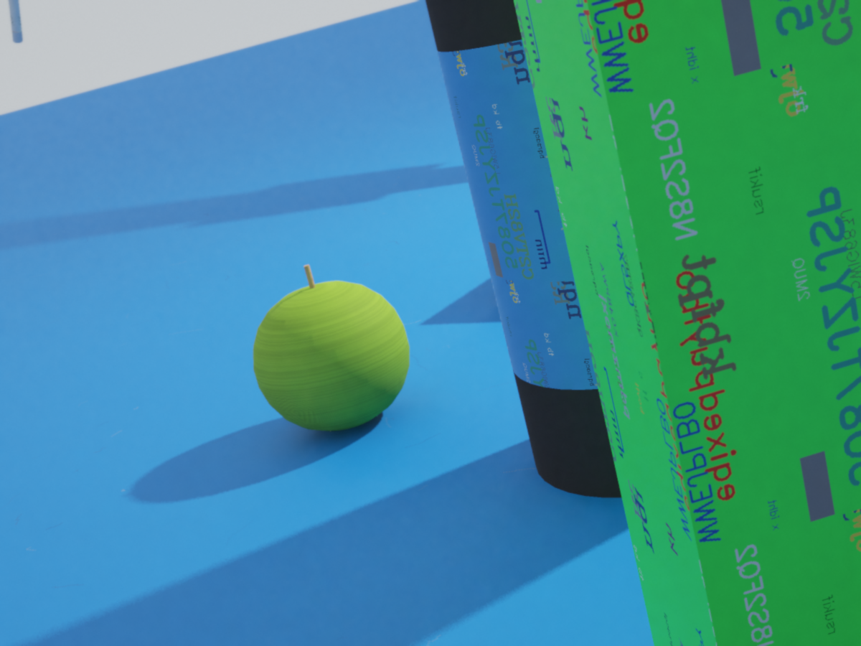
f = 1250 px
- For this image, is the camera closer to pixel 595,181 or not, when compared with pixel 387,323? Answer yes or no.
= yes
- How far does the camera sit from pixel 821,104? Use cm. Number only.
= 22.4
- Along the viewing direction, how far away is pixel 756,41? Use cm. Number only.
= 21.9
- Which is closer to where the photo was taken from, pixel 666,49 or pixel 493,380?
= pixel 666,49
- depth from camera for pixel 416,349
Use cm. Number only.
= 63.4
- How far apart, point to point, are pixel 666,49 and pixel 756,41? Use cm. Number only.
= 1.6
